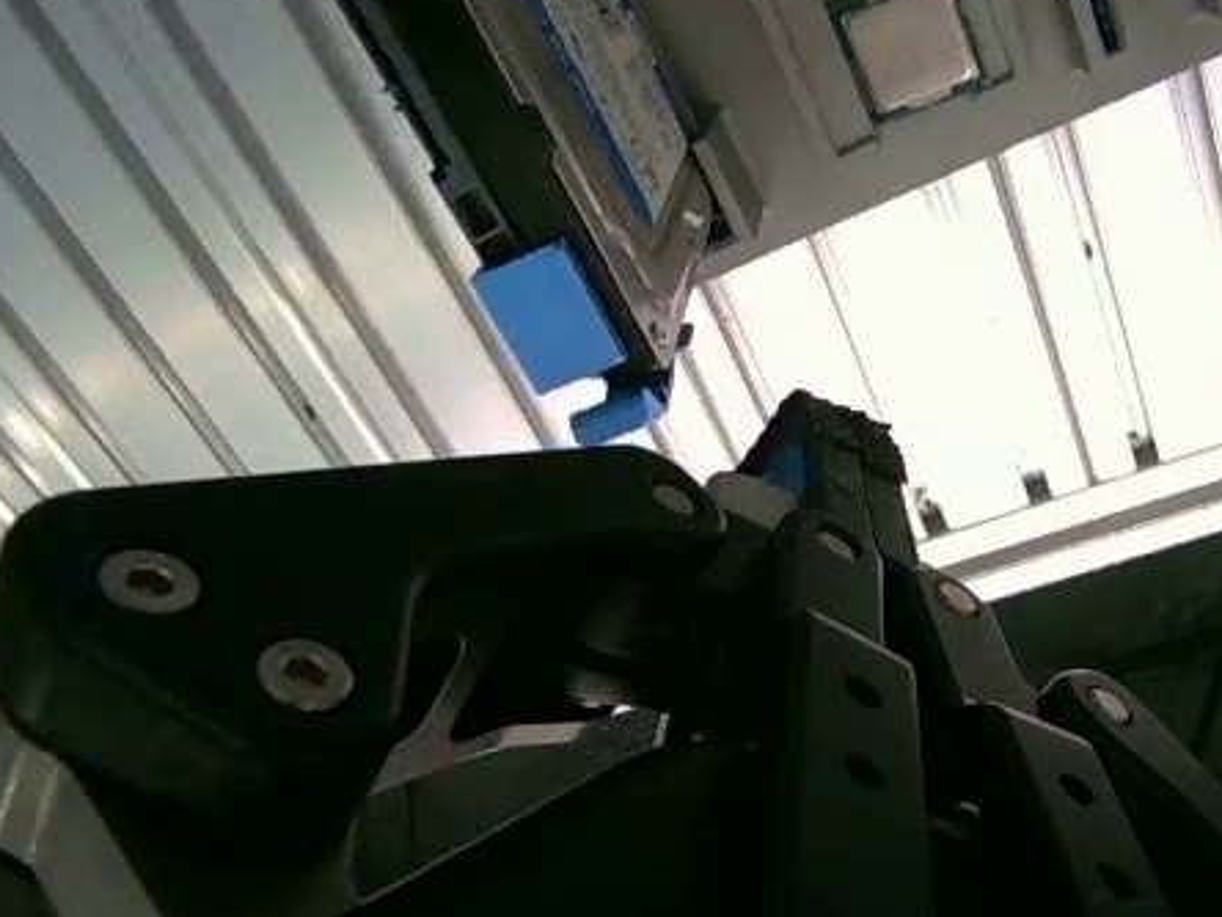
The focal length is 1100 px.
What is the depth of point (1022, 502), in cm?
40.8
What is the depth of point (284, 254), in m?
0.371
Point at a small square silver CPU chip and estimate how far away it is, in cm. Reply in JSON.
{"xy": [906, 34], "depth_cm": 30.8}
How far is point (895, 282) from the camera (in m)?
0.366
